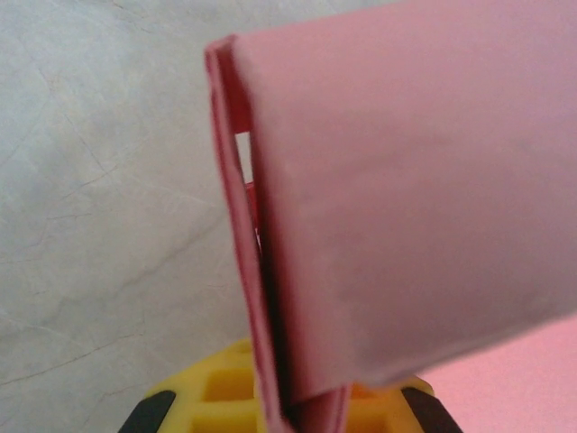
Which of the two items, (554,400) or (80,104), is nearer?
(80,104)

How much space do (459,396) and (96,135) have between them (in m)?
0.175

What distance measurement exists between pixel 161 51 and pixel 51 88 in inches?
1.70

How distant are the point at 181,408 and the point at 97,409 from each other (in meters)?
0.072

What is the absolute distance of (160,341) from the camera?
11.9cm

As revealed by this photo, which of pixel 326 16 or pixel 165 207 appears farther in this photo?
pixel 326 16

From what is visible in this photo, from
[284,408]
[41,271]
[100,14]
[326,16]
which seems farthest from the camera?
[326,16]

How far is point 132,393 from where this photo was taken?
4.45 inches

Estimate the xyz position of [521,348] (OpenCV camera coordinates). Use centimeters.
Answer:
(10.7, 5.9, 15.7)

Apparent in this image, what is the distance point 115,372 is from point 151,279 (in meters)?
0.031

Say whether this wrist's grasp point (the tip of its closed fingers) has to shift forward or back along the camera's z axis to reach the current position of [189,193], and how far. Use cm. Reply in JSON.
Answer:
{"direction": "forward", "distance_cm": 4.0}

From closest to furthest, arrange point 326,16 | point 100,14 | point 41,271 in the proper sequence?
point 41,271, point 100,14, point 326,16

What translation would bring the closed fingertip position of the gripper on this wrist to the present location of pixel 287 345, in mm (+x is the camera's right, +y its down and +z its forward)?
(0, -6, -13)

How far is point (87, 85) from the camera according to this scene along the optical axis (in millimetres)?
131

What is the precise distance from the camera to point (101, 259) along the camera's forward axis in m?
0.119

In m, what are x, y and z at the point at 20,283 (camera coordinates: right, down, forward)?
(-0.084, 0.021, 0.111)

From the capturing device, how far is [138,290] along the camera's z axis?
12.0 cm

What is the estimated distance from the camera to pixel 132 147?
13.1 centimetres

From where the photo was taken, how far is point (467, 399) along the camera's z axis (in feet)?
0.474

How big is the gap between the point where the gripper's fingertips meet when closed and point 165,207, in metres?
0.069

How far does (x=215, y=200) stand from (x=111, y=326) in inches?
2.19

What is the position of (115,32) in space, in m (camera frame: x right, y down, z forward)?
(-0.066, -0.073, 0.139)

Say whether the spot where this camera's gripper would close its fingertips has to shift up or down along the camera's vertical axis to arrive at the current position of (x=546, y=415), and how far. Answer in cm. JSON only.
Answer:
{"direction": "down", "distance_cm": 5.1}

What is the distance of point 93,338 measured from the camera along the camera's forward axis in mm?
113

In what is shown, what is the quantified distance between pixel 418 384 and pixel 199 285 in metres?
0.083

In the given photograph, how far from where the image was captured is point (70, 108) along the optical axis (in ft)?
0.419
